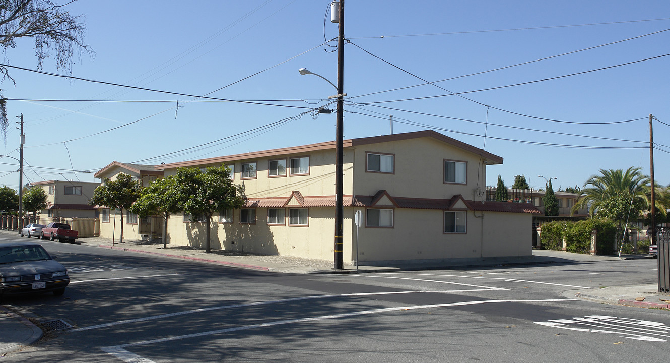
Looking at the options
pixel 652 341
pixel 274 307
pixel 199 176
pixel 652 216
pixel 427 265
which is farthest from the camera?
pixel 652 216

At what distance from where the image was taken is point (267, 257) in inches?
1121

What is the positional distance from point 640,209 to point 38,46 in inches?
1622

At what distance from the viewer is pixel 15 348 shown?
8.78m

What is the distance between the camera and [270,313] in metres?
11.2

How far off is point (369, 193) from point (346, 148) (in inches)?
101

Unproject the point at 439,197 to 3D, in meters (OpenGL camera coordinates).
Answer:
(5.81, -0.91, -28.62)

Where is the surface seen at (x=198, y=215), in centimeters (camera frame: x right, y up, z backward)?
(-842, -207, -3169)

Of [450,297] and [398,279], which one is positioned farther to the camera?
[398,279]

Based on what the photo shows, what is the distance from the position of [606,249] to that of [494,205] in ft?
41.0

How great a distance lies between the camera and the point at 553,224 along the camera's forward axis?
3956 centimetres

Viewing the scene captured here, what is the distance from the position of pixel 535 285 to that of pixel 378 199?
9330 millimetres

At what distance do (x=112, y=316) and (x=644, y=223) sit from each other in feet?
151

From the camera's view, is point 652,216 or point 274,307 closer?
point 274,307

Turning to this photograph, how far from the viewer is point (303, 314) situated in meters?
11.0

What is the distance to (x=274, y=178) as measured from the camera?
1187 inches

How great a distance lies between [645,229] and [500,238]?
139 ft

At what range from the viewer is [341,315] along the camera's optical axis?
1087cm

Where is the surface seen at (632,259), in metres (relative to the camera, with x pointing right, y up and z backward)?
(20.06, -5.25, -34.59)

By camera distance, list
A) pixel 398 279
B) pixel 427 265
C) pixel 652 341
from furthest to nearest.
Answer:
pixel 427 265, pixel 398 279, pixel 652 341

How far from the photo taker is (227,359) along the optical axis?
24.8ft

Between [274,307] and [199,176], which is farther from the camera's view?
[199,176]

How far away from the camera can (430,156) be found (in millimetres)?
28281
